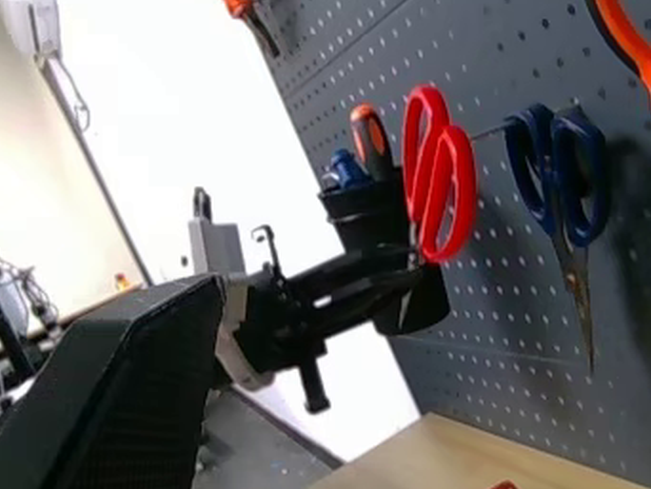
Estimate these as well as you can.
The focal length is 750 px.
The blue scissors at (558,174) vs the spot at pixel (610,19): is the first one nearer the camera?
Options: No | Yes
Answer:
No
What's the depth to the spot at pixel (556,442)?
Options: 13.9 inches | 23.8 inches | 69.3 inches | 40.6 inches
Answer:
23.8 inches
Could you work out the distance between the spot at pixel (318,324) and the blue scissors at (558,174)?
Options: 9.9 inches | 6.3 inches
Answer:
6.3 inches
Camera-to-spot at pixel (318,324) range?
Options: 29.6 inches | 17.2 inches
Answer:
17.2 inches
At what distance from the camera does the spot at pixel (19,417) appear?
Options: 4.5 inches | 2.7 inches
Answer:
2.7 inches
